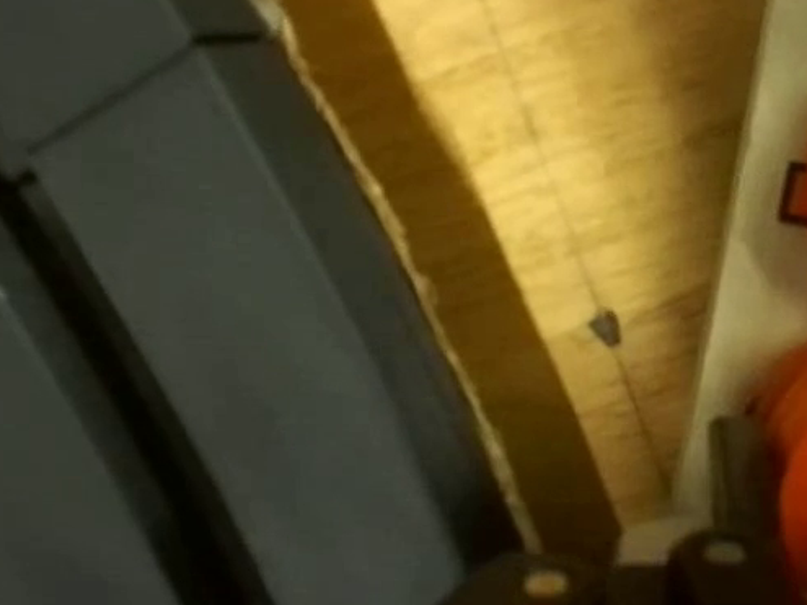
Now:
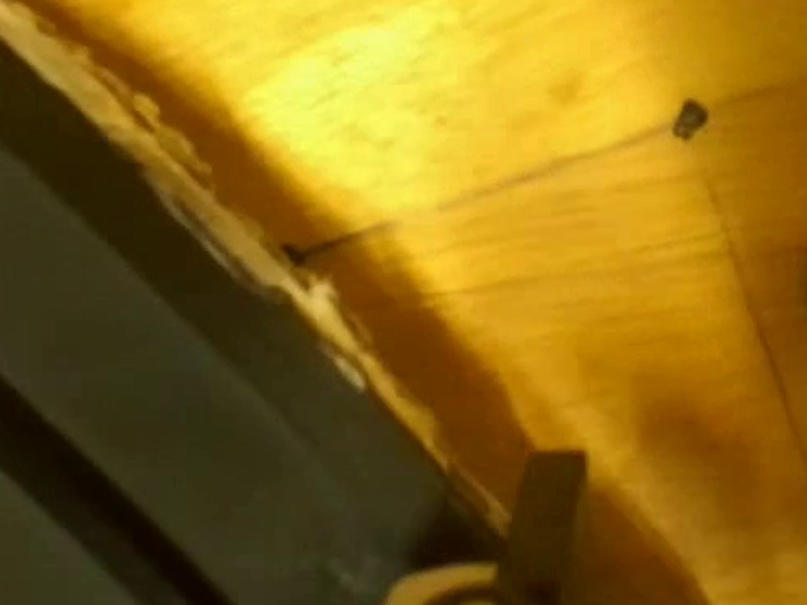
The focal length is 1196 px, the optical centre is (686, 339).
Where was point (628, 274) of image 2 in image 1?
out of view
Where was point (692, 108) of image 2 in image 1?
out of view
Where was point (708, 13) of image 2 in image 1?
out of view
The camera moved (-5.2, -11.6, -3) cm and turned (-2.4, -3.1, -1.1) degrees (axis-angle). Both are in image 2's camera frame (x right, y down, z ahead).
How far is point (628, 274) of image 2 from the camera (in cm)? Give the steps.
In image 1: out of view, so can't triangulate
Depth ≈ 19.1 cm
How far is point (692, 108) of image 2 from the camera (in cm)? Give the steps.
In image 1: out of view, so can't triangulate
Depth ≈ 18.3 cm
